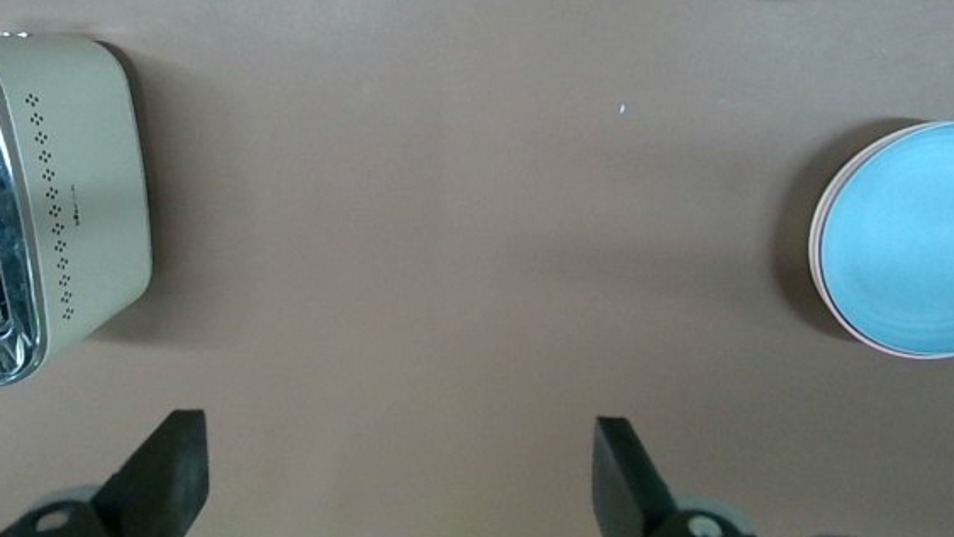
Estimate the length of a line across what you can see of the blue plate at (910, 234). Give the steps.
Physical span ≈ 19.1 cm
Edges: (893, 132), (893, 354)
Span in the image = 354 - 132 = 222 px
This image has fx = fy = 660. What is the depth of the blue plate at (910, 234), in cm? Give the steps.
Distance = focal length · physical span / span in the image = 660 · 19.1 / 222 = 56.8 cm
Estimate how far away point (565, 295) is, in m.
0.607
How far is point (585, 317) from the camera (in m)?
0.610
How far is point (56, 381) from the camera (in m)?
0.666
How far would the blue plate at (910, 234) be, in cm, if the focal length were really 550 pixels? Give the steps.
Distance = focal length · physical span / span in the image = 550 · 19.1 / 222 = 47.3 cm
